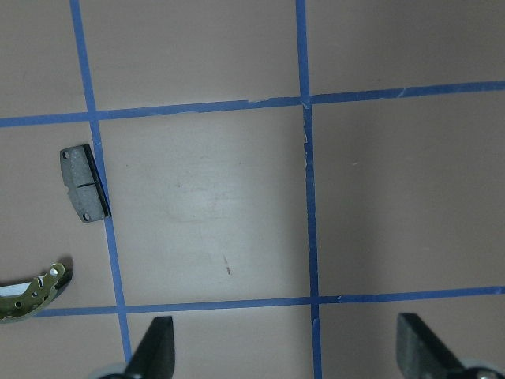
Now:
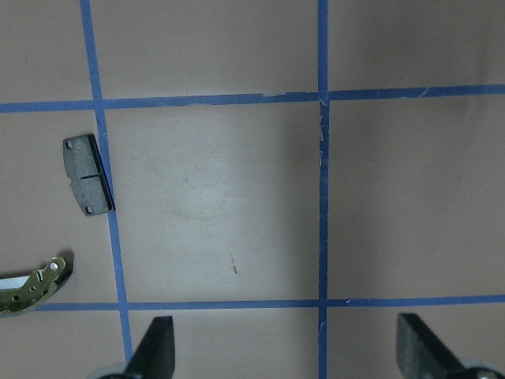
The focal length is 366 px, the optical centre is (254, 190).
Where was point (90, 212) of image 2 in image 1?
[87, 218]
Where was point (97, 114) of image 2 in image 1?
[91, 125]
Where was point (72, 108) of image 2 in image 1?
[68, 120]
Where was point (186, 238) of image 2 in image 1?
[180, 240]
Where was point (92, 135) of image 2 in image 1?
[88, 145]
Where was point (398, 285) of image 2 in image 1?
[387, 280]
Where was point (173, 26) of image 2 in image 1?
[160, 39]
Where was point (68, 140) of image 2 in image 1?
[64, 151]
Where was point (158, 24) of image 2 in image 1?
[146, 38]
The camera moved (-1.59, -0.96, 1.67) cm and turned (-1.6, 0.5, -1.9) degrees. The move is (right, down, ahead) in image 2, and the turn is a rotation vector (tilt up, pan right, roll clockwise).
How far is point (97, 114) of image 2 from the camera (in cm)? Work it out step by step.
Match in image 1: (91, 125)
Lens distortion: small
Corrected for the turn = (91, 125) rotated by (1.6, -0.5, 1.9) degrees = (89, 109)
Disparity in x = 89 - 97 = -8 px, too small to triangulate
Depth by eye: about 39.6 cm
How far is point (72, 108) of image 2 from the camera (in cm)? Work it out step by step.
Match in image 1: (68, 120)
Lens distortion: small
Corrected for the turn = (68, 120) rotated by (1.6, -0.5, 1.9) degrees = (65, 103)
Disparity in x = 65 - 72 = -7 px, too small to triangulate
Depth by eye: about 39.5 cm
